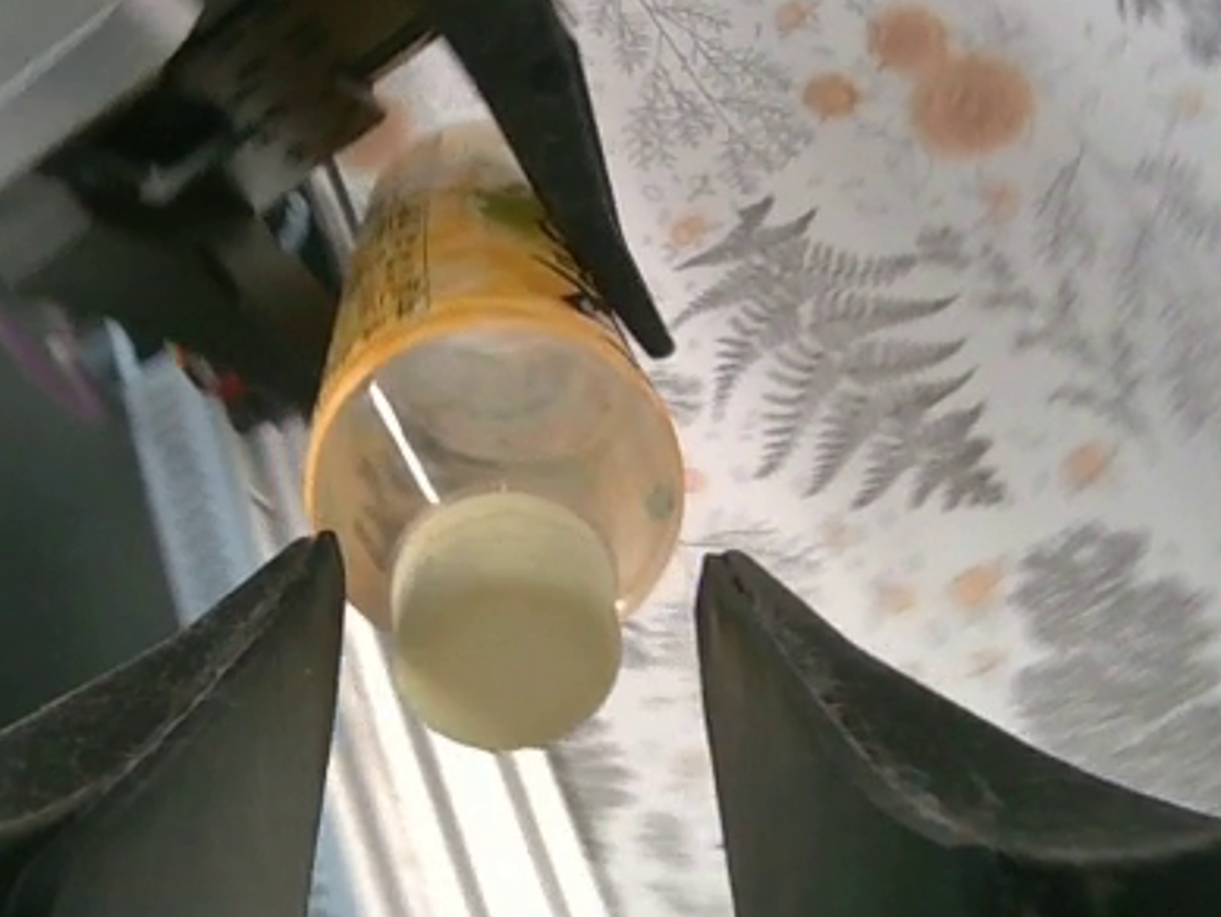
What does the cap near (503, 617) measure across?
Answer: 2.9 centimeters
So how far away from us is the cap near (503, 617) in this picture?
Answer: 15.4 centimeters
